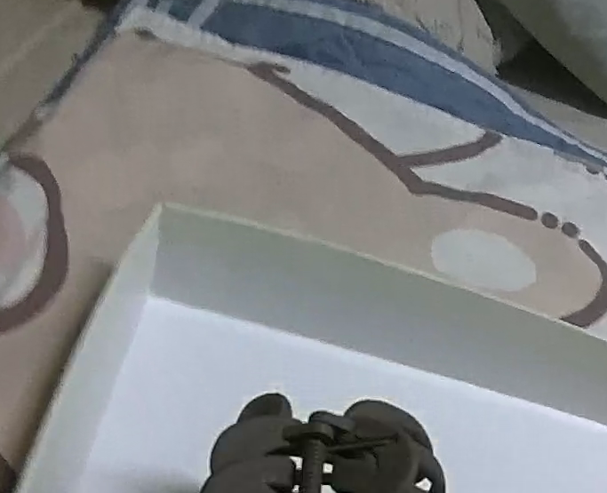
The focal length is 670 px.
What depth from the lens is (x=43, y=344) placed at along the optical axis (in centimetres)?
25.0

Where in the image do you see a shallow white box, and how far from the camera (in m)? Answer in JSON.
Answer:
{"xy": [403, 275], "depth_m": 0.274}

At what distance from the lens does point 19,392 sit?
230mm

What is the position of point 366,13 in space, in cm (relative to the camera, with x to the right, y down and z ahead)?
(4.5, -17.4, 46.8)

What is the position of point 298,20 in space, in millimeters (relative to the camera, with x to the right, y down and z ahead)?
(-4, -165, 462)

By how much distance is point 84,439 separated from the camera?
221 millimetres

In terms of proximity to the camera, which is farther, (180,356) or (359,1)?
(359,1)

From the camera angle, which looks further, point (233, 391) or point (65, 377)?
point (233, 391)

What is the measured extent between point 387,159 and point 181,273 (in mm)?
176

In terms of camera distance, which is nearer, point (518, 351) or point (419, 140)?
point (518, 351)

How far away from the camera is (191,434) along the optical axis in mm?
247

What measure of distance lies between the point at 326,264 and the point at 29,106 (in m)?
0.249

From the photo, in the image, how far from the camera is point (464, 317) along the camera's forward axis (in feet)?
0.926

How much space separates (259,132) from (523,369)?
0.203 metres

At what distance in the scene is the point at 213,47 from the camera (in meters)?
0.440

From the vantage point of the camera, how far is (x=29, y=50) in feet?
1.475

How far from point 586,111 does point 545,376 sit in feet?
1.322

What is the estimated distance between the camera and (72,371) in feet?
0.651
